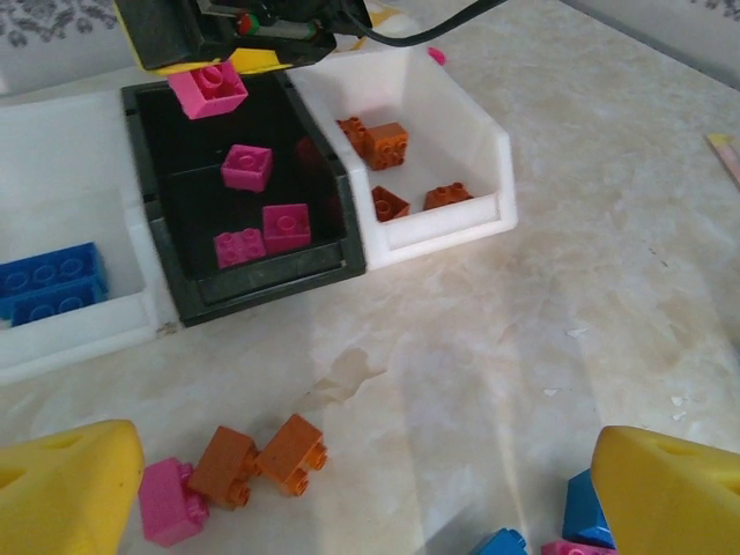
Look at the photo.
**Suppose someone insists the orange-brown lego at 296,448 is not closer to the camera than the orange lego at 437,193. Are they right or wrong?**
wrong

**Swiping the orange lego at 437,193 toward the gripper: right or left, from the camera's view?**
left

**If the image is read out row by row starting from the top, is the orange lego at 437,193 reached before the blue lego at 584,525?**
yes

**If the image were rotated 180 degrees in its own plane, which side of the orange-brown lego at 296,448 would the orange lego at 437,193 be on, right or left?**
left

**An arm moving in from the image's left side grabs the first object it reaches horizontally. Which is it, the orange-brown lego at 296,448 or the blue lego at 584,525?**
the orange-brown lego

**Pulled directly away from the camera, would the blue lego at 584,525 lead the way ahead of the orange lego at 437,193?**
no

